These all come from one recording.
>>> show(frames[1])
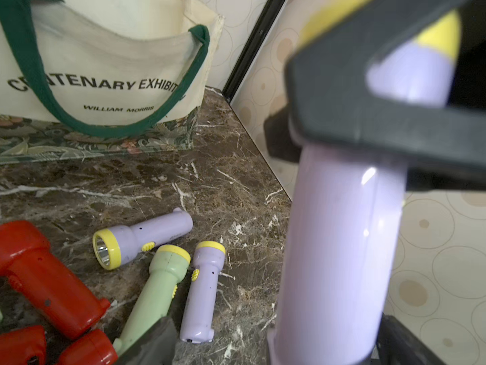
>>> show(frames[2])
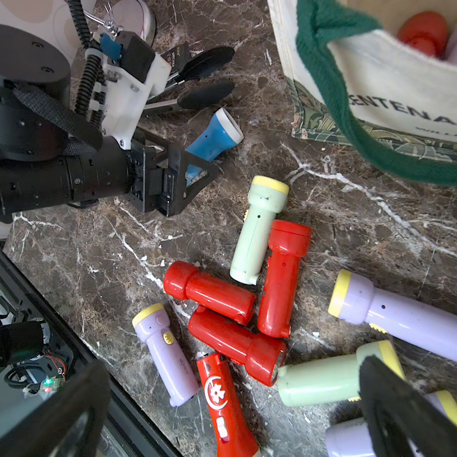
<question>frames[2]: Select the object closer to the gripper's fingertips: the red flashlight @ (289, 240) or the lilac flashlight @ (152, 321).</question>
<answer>The red flashlight.</answer>
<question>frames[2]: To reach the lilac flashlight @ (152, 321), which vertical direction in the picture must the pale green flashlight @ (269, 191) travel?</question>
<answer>Down.</answer>
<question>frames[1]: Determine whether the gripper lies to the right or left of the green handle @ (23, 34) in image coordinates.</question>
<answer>Right.</answer>
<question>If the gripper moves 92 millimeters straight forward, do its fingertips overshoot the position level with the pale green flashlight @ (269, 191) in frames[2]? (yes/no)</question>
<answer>No.</answer>
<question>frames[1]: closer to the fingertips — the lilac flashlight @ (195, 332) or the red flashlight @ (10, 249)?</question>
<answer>The lilac flashlight.</answer>
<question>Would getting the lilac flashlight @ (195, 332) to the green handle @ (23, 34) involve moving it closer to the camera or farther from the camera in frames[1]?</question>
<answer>Closer.</answer>
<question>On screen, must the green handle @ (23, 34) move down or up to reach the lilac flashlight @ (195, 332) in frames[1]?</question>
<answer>Down.</answer>
